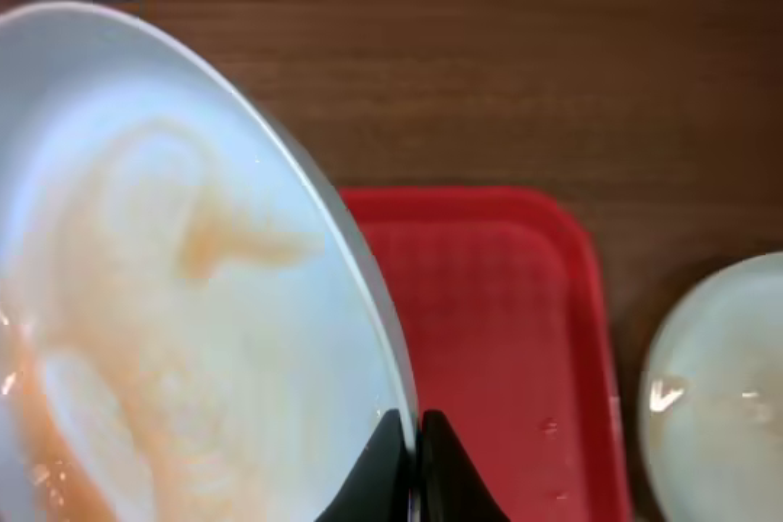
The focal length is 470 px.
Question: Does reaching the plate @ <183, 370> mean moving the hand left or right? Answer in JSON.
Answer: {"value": "left"}

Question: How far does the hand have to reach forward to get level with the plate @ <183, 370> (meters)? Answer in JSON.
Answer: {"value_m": 0.026}

